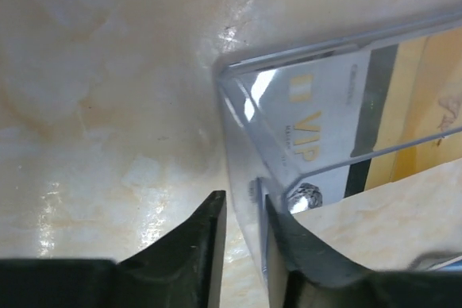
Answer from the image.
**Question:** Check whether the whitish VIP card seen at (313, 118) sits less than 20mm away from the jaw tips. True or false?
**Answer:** false

